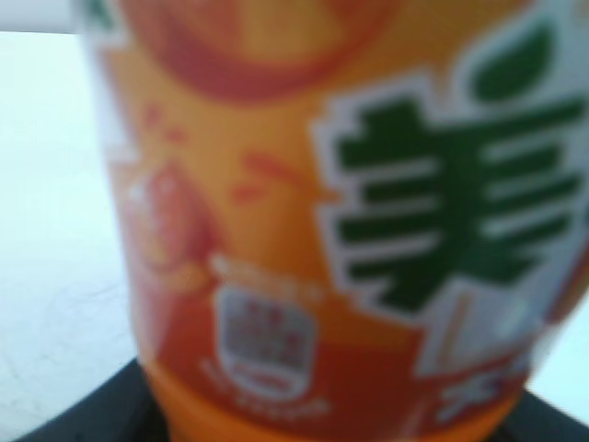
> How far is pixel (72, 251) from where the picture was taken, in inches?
9.2 in.
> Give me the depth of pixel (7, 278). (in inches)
8.5 in.
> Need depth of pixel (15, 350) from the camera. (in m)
0.182 m.
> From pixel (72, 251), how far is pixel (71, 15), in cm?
43.6 cm.
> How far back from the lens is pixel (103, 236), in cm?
24.4 cm.
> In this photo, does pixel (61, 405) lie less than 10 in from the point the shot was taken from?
Yes.
